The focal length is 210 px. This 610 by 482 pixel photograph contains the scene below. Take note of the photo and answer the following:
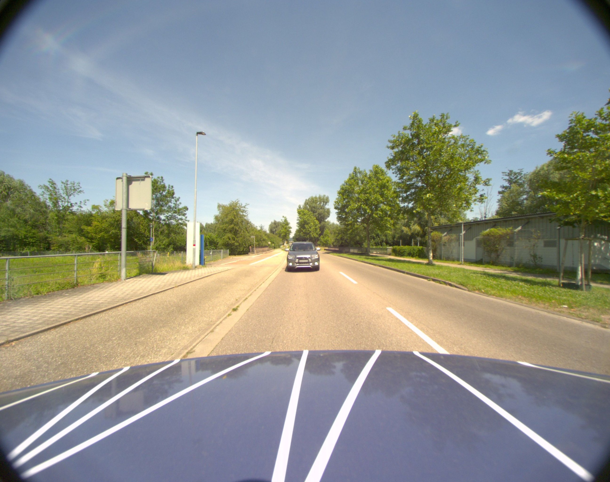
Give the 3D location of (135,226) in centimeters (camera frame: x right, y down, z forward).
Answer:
(-2692, -273, 3384)

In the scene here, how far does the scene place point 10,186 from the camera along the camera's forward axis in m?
40.8

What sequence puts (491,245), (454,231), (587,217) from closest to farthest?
(587,217) < (491,245) < (454,231)

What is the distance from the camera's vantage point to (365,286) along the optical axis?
825 centimetres

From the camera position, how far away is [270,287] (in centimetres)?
833

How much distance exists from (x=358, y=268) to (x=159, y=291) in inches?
450

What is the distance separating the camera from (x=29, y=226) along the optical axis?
38103 mm

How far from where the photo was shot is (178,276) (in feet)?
32.4

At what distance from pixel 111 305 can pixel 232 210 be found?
32414mm

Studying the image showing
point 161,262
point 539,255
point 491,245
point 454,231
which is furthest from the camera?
point 454,231

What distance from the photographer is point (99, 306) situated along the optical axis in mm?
5293

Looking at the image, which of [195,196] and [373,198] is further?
[373,198]

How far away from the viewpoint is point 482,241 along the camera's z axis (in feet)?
64.9

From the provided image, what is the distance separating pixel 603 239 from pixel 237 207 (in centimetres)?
3736

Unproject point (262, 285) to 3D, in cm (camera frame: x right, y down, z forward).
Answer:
(-176, 168, 862)

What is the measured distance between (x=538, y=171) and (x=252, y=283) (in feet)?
144

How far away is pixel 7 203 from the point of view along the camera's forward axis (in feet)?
131

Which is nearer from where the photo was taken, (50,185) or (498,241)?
(498,241)

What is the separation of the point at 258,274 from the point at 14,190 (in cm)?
6301

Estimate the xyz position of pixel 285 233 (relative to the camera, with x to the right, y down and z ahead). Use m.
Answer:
(-6.80, -3.28, 70.44)

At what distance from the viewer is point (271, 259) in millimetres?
22200

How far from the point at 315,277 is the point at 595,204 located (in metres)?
10.5

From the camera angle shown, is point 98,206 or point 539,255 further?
point 98,206
